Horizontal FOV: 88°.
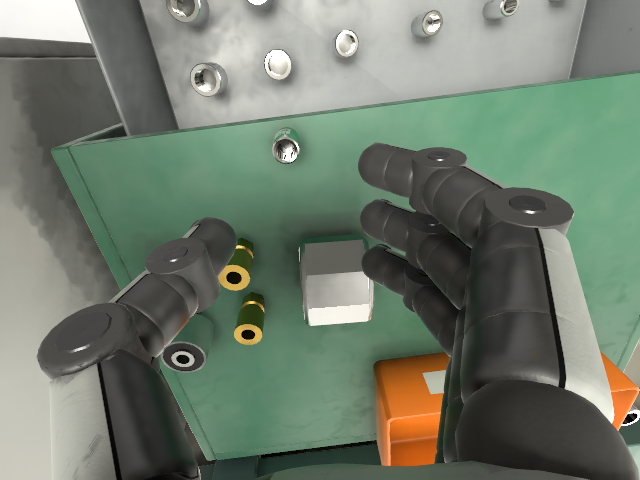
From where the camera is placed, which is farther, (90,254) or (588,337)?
(90,254)

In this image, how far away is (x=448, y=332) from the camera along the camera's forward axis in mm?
108

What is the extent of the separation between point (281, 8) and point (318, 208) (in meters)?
0.22

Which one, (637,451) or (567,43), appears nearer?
(567,43)

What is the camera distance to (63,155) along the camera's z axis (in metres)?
0.25

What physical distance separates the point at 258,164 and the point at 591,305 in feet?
1.21

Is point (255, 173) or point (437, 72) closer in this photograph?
point (255, 173)

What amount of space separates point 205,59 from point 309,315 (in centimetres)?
28.8

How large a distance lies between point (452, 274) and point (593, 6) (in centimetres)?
42.1

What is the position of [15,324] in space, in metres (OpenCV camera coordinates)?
(-0.234, 0.065, 0.255)

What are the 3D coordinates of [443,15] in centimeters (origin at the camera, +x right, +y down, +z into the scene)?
(12.8, -23.2, 34.5)

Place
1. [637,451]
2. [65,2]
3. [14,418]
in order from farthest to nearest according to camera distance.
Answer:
[65,2] → [637,451] → [14,418]

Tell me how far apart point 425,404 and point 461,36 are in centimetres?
37.9

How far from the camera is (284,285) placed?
316 mm

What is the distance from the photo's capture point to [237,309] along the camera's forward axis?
0.33 meters

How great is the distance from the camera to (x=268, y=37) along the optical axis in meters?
0.34

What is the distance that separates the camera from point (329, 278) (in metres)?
0.25

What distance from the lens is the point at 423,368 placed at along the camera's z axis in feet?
1.16

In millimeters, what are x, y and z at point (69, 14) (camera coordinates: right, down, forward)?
(-591, -532, 786)

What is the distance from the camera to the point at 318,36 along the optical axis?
1.139 ft

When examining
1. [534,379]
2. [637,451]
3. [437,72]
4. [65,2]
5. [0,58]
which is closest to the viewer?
[534,379]

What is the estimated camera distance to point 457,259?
98 mm

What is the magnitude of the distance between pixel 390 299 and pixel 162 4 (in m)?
0.37
